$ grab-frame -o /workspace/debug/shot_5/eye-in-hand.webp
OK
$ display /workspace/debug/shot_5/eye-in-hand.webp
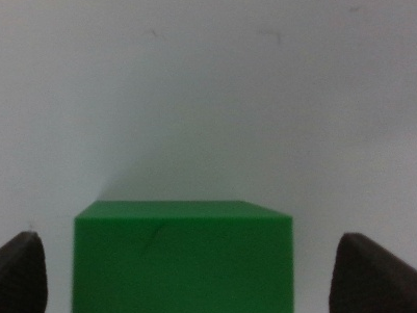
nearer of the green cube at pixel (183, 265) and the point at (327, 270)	the green cube at pixel (183, 265)
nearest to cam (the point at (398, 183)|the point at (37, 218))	the point at (37, 218)
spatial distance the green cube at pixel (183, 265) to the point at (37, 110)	0.07 m
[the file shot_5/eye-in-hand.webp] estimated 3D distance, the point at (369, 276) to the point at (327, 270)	0.06 m
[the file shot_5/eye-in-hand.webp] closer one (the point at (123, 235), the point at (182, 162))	the point at (123, 235)
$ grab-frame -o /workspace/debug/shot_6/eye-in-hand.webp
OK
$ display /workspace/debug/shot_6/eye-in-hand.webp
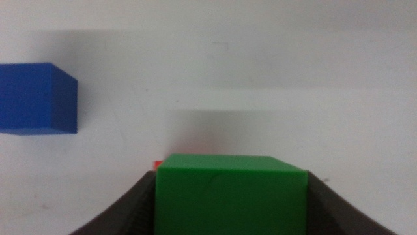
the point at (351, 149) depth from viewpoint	0.27 m
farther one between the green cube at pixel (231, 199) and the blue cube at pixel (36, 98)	the blue cube
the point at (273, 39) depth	0.29 m
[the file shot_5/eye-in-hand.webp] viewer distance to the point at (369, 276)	0.10 m
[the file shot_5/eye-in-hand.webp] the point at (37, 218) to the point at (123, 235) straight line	0.05 m
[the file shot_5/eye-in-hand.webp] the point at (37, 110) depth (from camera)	0.15 m
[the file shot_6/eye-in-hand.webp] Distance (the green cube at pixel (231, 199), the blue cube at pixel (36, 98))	0.18 m
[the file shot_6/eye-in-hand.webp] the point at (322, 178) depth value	0.27 m
